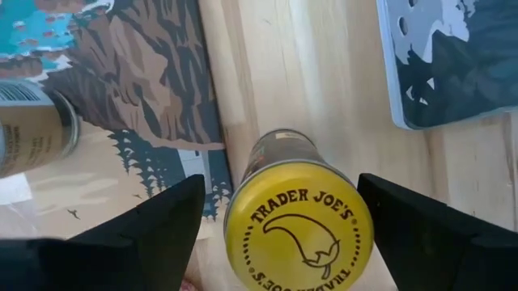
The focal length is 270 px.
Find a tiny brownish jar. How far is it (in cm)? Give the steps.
Location: (38, 116)
Edge pixels: (39, 87), (39, 166)
Apparent span = 166 - 87 = 79 px
Physical span ≈ 5.0 cm
Distance from the camera = focal length * physical span / apparent span = 270 * 5.0 / 79 = 17.1 cm
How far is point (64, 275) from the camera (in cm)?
3.9
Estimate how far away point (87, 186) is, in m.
0.198
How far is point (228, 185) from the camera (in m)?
0.195
